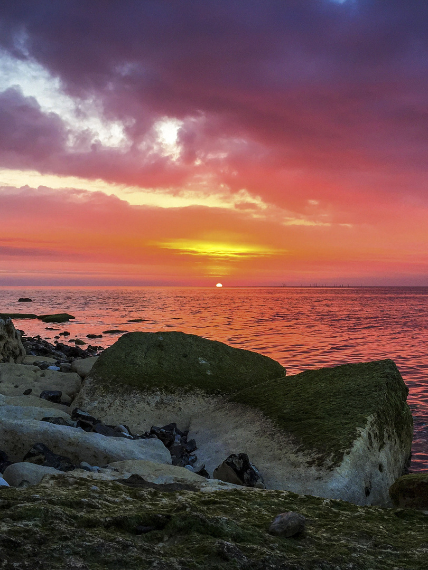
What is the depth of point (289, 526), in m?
3.162
